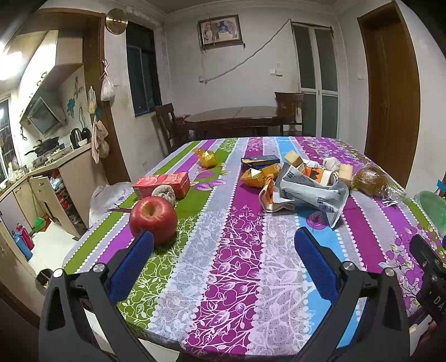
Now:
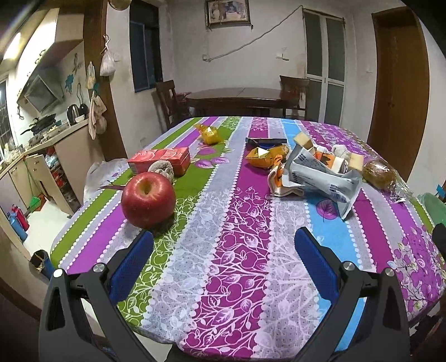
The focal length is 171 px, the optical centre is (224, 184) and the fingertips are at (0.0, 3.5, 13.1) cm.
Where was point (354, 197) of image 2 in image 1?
[342, 207]
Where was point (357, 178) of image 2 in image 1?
[344, 188]
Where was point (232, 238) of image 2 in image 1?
[228, 251]
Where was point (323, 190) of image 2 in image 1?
[311, 202]
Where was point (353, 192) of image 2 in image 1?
[340, 202]
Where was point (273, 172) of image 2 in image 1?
[263, 190]
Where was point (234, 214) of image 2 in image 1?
[230, 230]
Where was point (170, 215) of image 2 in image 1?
[173, 234]
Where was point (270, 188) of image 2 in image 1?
[262, 205]
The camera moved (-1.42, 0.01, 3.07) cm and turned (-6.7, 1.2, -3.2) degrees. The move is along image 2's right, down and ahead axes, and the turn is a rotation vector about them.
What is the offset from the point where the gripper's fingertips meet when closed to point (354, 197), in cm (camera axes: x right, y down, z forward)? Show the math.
In image 1: (342, 207)
Lens distortion: too large to triangulate
Estimated depth ≈ 20.5 cm
Right of the camera ≈ 20.0 cm
Down from the camera ≈ 2.1 cm
From the fingertips = (right, down, depth) - fingertips = (20.0, 2.1, 20.5) - (0.0, 3.5, 13.1) = (20.0, -1.4, 7.4) cm
Would the fingertips close on that exact spot? no
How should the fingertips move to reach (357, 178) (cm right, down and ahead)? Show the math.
In image 1: (344, 188)
Lens distortion: too large to triangulate
Estimated depth ≈ 21.1 cm
Right of the camera ≈ 21.2 cm
Down from the camera ≈ -0.9 cm
From the fingertips = (right, down, depth) - fingertips = (21.2, -0.9, 21.1) - (0.0, 3.5, 13.1) = (21.2, -4.4, 8.0) cm
Would the fingertips close on that exact spot? no
